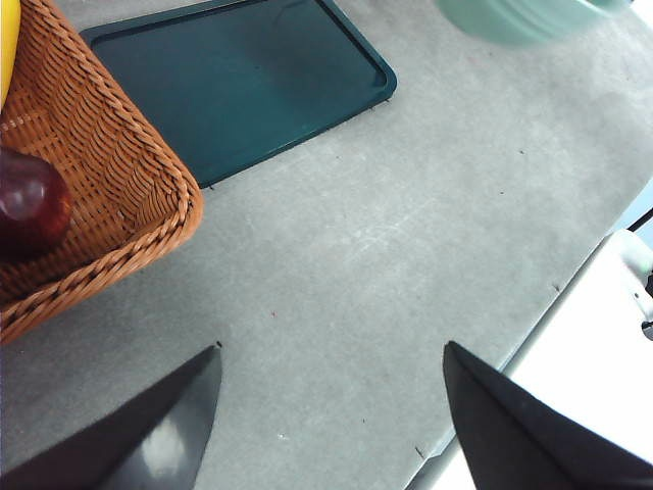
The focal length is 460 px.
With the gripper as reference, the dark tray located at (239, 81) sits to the left.
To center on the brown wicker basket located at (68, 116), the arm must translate left.
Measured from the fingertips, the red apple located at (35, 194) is 21 centimetres away.
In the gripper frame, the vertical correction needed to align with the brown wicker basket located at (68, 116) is 4 centimetres up.
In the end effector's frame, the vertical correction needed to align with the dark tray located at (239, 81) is 6 centimetres up.
